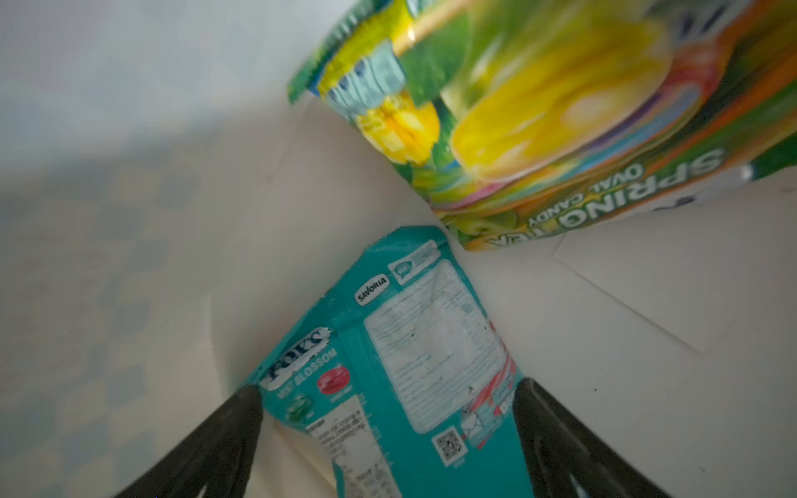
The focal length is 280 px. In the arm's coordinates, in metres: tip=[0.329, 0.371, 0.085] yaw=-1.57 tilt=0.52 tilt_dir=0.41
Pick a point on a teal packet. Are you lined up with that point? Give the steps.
Teal packet: pixel (391, 374)
Where the gripper would land: (411, 346)
Error right in the image ≈ -0.009 m
Error up in the image ≈ -0.012 m
Image right, in the arm's axes = (cos(yaw), sin(yaw)) = (cos(-1.57), sin(-1.57)) = (0.001, -1.000)
Image up, in the arm's axes = (-sin(yaw), cos(yaw)) = (1.000, 0.001)
Move = error right · image right + error up · image up = -0.009 · (0.001, -1.000) + (-0.012) · (1.000, 0.001) = (-0.012, 0.009) m
New position = tip + move = (0.329, 0.371) + (-0.012, 0.009) = (0.317, 0.380) m
Distance to move = √((-0.012)² + 0.009²) = 0.015 m
Lined up (within 0.02 m)? 0.015 < 0.02, so yes
